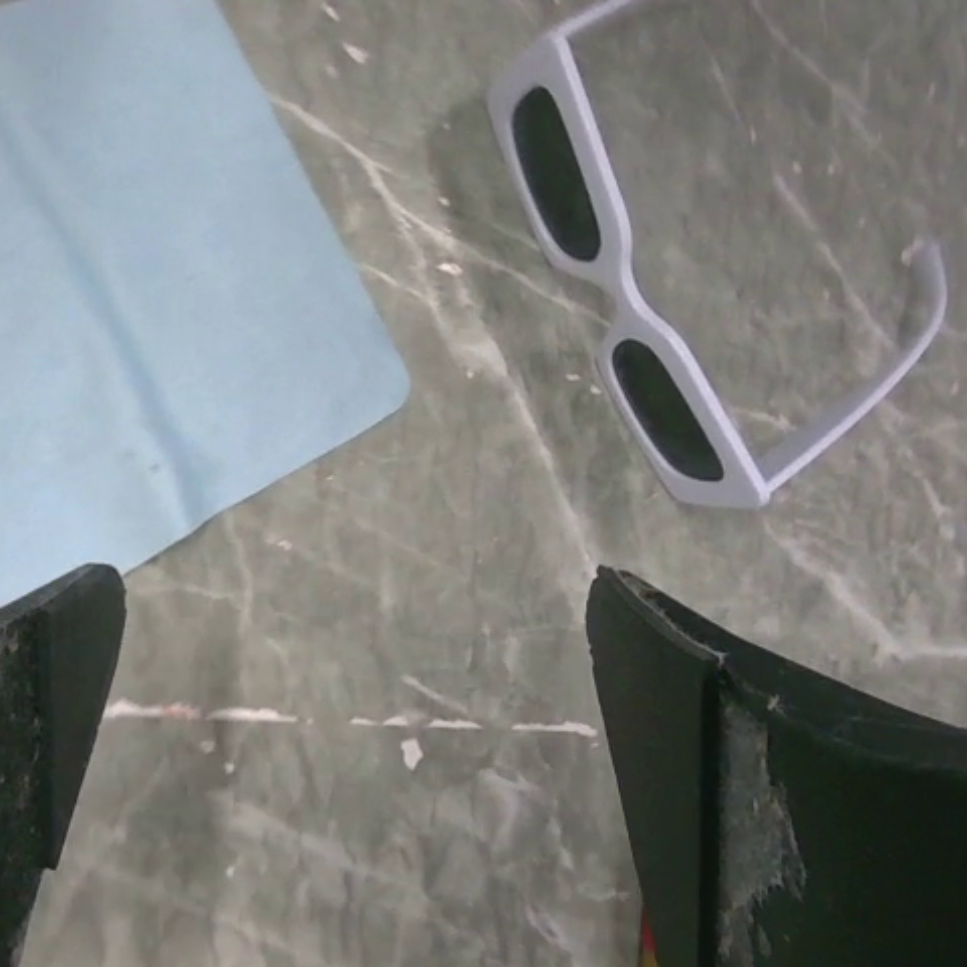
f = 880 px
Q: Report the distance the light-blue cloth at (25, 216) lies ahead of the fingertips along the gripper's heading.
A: 114 mm more.
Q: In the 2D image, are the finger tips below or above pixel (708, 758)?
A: The finger tips appear above pixel (708, 758) in the 2D image.
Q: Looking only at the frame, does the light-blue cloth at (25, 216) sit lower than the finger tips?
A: No.
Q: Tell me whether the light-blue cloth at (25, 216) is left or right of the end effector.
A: The answer is left.
